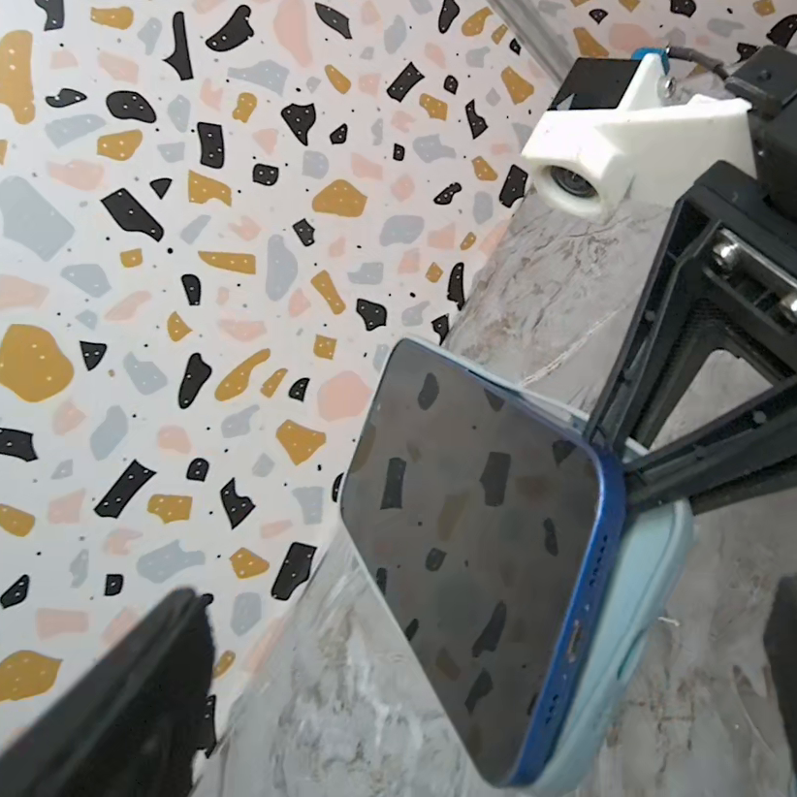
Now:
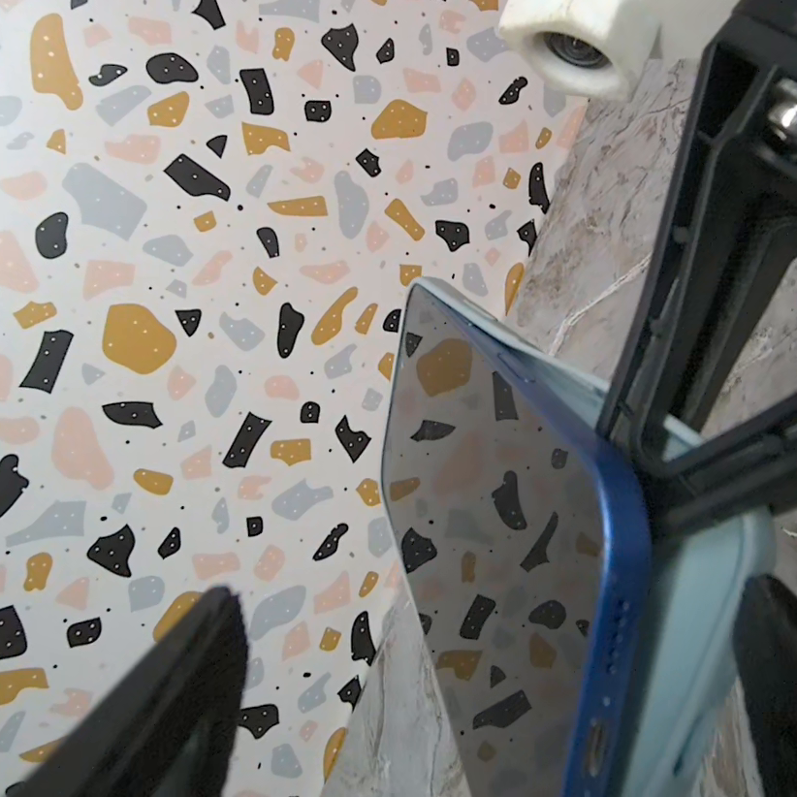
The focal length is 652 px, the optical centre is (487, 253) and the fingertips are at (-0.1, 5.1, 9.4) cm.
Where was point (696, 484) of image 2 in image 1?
[648, 476]
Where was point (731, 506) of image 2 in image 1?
[670, 492]
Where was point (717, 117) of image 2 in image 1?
[680, 244]
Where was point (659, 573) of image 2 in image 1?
[623, 533]
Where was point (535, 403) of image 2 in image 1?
[533, 417]
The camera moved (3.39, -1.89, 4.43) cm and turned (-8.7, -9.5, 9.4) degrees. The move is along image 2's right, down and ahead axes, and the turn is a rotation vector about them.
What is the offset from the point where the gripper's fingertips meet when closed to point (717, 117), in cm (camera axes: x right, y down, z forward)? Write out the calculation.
Same point in image 1: (680, 244)
Lens distortion: small
Without the rotation = (680, 244) rotated by (8.7, 9.5, -9.4) degrees = (796, 96)
Shift in x = 796 - 717 = 79 px
Pixels from centre = 796 - 487 = 309 px
Depth = (focal length * move right - pixels from centre * move ahead) / shift = (652 * 3.39 - 309 * 4.43) / 79 = (2210.28 - 1368.87) / 79 = 841.41 / 79 = 10.7 cm
Right of the camera = (x - centre x) * depth / focal length = (717 - 487) * 10.7 / 652 = 3.8 cm
Down from the camera = (y - centre y) * depth / focal length = (117 - 253) * 10.7 / 652 = -2.2 cm
Offset = (right, down, depth) - fingertips = (3.8, -2.2, 10.7) - (-0.1, 5.1, 9.4) = (3.9, -7.3, 1.3) cm
Would the fingertips close on that exact spot? no
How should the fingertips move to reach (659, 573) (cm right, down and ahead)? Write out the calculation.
Same point in image 1: (623, 533)
Lens distortion: small
Without the rotation = (623, 533) rotated by (8.7, 9.5, -9.4) degrees = (768, 400)
Shift in y = 400 - 573 = -173 px
Pixels from centre = 400 - 253 = 147 px
Depth = (focal length * move down - pixels from centre * move ahead) / shift = (652 * (-1.89) - 147 * 4.43) / (-173) = (-1232.28 - 651.21) / (-173) = -1883.49 / (-173) = 10.9 cm
Right of the camera: about 2.9 cm
Down from the camera: about 5.0 cm
Offset = (right, down, depth) - fingertips = (2.9, 5.0, 10.9) - (-0.1, 5.1, 9.4) = (3.0, -0.1, 1.5) cm
Would the fingertips close on that exact spot? maybe
